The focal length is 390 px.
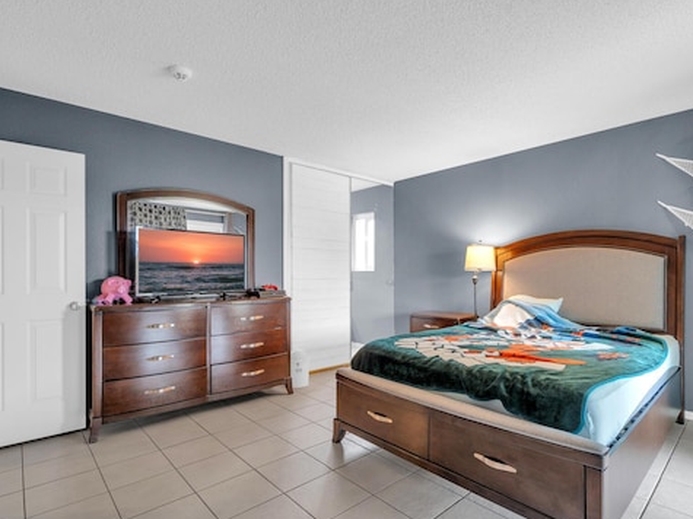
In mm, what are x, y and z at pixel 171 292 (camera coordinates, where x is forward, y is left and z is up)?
(3548, 1514, -298)

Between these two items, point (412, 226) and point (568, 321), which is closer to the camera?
point (568, 321)

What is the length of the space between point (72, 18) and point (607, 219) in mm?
4129

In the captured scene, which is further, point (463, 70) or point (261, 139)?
point (261, 139)

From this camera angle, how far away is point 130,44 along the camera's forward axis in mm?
2472

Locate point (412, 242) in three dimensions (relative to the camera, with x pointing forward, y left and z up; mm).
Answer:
(5352, -914, 217)

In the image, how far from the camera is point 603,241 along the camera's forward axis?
3442mm

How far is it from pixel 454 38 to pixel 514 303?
87.6 inches

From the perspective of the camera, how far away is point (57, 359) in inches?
119

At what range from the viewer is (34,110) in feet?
10.5

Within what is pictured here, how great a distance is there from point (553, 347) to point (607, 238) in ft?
5.11

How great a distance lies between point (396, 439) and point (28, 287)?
9.04 ft

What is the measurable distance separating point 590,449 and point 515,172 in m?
3.34

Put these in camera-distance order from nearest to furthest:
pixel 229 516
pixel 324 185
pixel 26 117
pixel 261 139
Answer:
pixel 229 516 → pixel 26 117 → pixel 261 139 → pixel 324 185

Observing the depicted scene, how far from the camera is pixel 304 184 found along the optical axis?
479 centimetres

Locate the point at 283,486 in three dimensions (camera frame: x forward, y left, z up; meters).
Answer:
(2.17, 0.34, -1.27)

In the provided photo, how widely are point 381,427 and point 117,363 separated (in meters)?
2.02

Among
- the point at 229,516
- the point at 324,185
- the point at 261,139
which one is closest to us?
the point at 229,516

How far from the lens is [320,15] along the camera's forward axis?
2137 mm

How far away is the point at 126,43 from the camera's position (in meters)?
2.46

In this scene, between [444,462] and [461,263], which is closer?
[444,462]

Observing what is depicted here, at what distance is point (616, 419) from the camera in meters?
1.63

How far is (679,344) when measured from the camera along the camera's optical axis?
2961 mm
